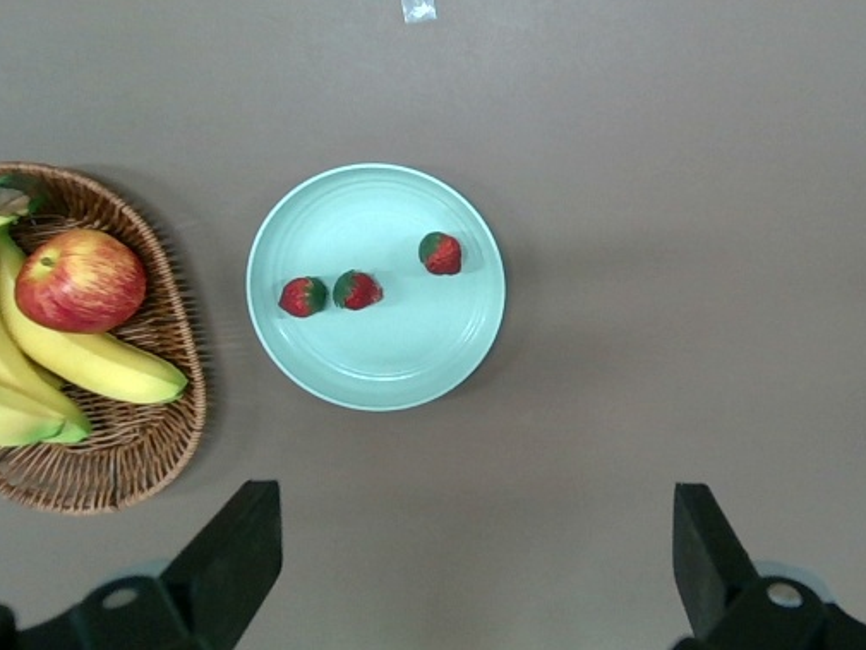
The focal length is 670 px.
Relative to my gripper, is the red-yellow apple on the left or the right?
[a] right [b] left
b
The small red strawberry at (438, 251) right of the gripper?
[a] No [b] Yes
a
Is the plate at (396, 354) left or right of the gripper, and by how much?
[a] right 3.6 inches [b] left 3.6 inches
b
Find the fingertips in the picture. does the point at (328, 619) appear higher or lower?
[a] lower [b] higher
a
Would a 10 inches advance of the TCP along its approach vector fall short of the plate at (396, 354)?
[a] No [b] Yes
b
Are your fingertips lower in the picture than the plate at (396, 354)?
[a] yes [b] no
a
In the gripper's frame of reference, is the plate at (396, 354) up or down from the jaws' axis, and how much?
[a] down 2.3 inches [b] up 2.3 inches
a
